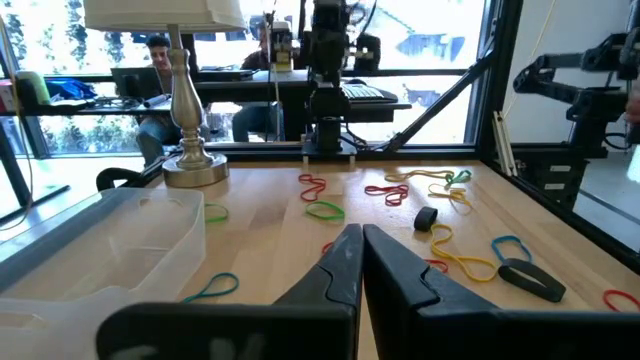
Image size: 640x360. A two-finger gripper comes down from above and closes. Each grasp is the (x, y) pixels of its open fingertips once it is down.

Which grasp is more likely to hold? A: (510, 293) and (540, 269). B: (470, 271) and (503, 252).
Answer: A

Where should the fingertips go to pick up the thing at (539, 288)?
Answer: [[492, 266], [573, 300]]

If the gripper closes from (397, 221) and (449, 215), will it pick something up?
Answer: Yes

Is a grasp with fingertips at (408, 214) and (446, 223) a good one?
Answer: Yes

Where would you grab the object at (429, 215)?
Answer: [[410, 218], [439, 225]]

